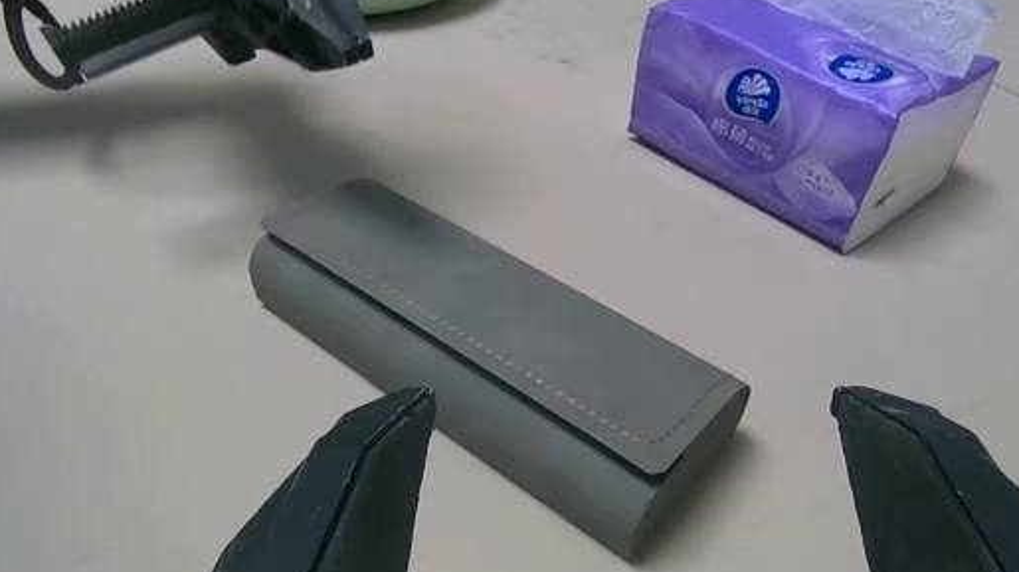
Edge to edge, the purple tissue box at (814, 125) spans 76 mm.
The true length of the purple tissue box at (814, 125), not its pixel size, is 139 mm.
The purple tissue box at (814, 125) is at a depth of 294 mm.
